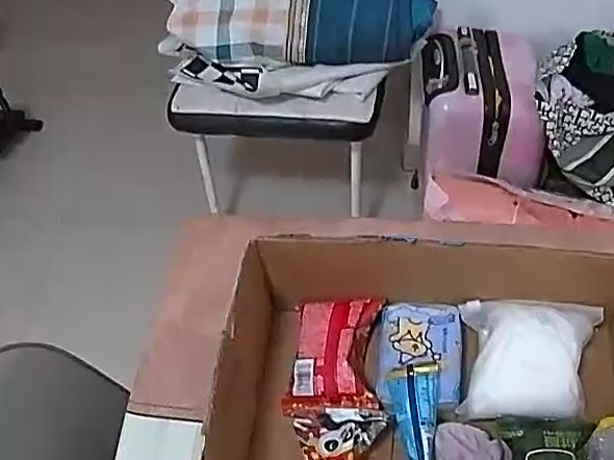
Suppose someone pokes the pink suitcase at pixel 477,75 so it slides right in the picture; does it go away from the centre or toward the centre of the frame? -> Away from the centre
Which half of the photo should I crop off to keep the pink suitcase at pixel 477,75, left or right? -> Left
